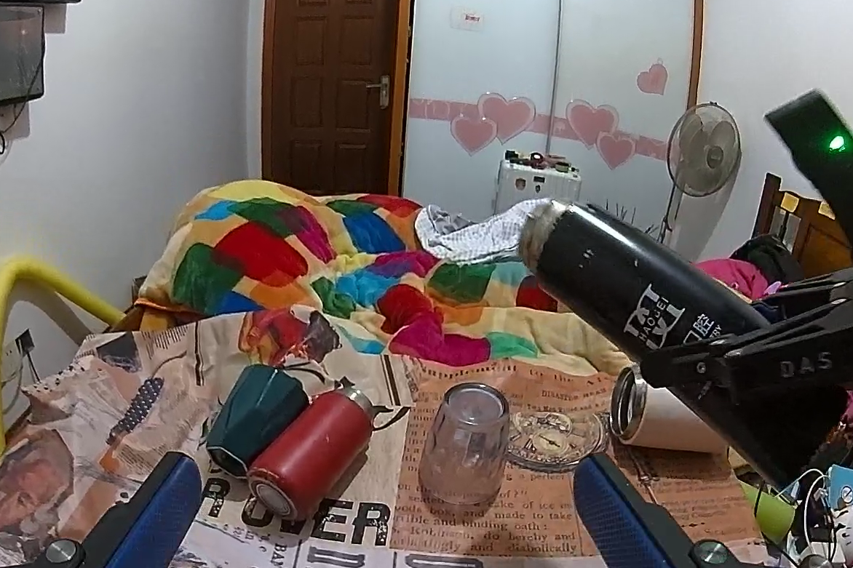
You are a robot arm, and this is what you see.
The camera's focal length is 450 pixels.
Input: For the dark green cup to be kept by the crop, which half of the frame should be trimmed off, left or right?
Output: right
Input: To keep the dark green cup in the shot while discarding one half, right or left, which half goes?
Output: right
